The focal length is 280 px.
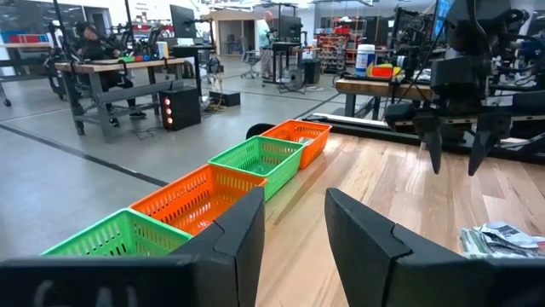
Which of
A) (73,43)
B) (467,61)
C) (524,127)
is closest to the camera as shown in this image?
(467,61)

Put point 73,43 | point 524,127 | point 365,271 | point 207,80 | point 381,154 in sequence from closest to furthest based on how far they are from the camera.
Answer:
point 365,271
point 524,127
point 381,154
point 73,43
point 207,80

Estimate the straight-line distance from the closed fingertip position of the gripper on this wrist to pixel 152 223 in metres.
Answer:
0.240

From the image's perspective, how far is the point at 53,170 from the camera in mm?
2385

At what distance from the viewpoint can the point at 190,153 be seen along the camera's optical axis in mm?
2742

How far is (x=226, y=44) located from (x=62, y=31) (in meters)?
3.231

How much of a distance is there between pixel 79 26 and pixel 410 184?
360.0 centimetres

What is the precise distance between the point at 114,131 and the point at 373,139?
3.460m

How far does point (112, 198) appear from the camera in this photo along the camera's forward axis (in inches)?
78.39

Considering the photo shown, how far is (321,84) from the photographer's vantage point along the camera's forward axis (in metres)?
5.670

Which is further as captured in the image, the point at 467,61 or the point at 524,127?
the point at 524,127

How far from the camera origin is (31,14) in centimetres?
461.4

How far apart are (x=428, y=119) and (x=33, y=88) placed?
22.781ft

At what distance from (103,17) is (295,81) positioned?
3.355 m

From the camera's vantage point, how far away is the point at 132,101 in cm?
356.3

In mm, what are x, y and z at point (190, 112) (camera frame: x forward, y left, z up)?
(3493, 1064, 545)

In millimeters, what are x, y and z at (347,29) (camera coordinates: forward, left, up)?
(5150, -1379, 2374)

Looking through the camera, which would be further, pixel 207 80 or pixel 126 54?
pixel 207 80

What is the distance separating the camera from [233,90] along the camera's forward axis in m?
5.082

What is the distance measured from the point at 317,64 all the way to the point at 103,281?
578.9cm

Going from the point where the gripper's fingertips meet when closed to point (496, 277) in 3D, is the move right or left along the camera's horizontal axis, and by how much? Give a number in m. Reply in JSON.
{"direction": "right", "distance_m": 0.019}

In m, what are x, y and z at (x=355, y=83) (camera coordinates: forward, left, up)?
(1.667, -0.491, 0.441)

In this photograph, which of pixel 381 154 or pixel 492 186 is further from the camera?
pixel 381 154

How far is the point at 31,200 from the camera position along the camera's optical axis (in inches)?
76.82

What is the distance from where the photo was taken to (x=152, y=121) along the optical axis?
11.994 ft

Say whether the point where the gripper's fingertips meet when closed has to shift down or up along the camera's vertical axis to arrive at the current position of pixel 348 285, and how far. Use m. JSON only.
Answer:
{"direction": "down", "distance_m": 0.020}

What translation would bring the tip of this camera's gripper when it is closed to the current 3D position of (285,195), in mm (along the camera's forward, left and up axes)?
(354, -9, -47)
